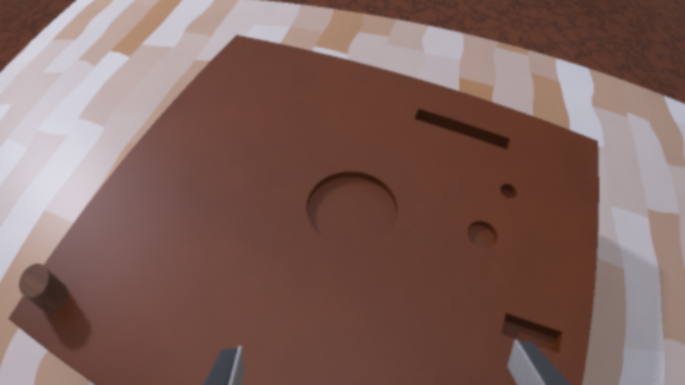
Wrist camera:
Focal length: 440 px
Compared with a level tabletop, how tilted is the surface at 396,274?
approximately 0 degrees
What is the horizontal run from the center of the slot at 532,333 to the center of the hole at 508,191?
approximately 58 mm
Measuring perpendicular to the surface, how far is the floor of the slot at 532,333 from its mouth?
approximately 6 mm
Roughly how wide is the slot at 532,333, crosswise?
approximately 8 mm
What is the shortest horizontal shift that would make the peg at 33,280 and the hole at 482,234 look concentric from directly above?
approximately 158 mm
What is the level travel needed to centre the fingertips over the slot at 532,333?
approximately 58 mm
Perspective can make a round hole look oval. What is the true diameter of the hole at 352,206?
approximately 33 mm
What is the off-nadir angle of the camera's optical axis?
approximately 36 degrees
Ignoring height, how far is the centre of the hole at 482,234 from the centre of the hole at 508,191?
approximately 25 mm
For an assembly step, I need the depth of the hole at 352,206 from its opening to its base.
approximately 4 mm
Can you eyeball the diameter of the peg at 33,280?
approximately 13 mm
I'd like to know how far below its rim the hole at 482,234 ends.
approximately 3 mm
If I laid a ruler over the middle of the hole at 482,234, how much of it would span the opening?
approximately 12 mm
